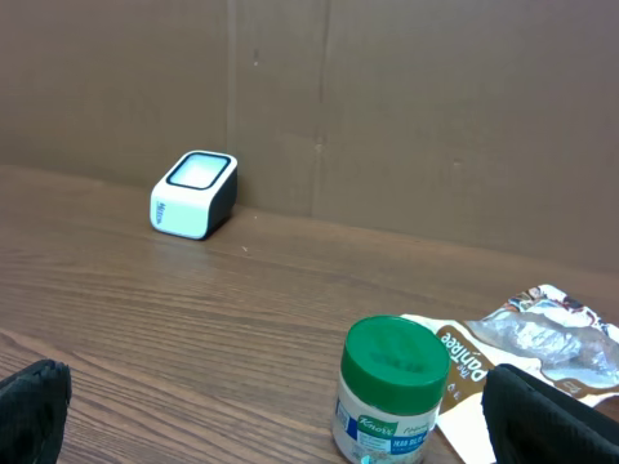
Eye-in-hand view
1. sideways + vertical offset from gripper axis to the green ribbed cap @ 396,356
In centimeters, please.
right by 6.7 centimeters, down by 10.5 centimeters
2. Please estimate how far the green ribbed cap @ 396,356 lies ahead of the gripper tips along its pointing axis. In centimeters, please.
13.0 centimeters
